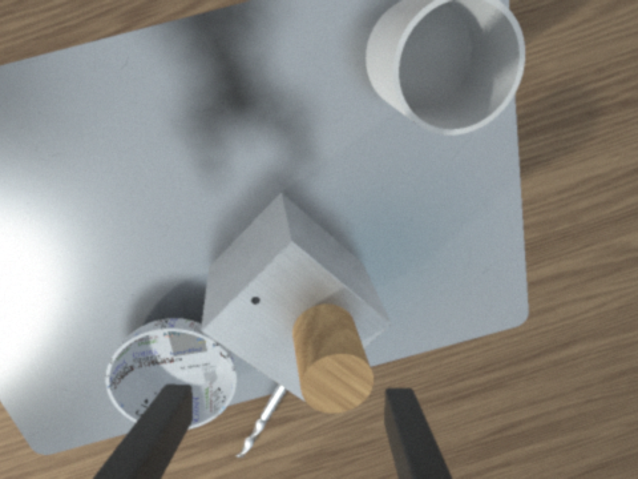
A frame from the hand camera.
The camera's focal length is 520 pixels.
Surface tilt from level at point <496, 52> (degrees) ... 89°
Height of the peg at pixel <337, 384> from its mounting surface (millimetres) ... 38 mm
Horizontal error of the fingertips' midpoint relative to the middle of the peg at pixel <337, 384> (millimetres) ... 29 mm
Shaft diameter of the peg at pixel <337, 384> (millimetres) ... 30 mm
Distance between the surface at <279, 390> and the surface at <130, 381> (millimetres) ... 90 mm
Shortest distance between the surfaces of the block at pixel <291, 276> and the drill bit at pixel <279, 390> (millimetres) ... 38 mm
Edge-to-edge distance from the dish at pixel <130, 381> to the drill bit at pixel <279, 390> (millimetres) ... 35 mm
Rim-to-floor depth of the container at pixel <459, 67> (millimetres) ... 47 mm
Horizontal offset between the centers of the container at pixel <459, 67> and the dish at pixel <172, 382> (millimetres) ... 216 mm
